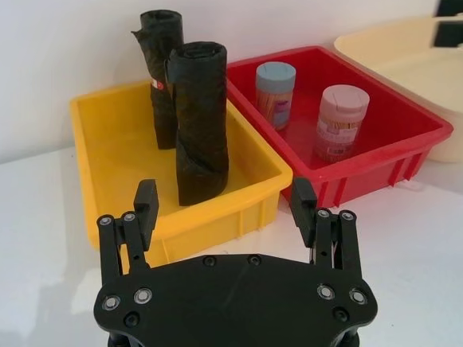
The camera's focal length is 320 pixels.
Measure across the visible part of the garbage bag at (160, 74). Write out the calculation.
Actual span ≈ 16.7 cm
Opposite edges: (156, 11), (166, 148)
Span in the image = √((166 − 156)² + (148 − 11)²) = 137 px
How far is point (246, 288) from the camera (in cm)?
10.8
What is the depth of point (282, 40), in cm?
46.7
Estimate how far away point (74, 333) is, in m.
0.254
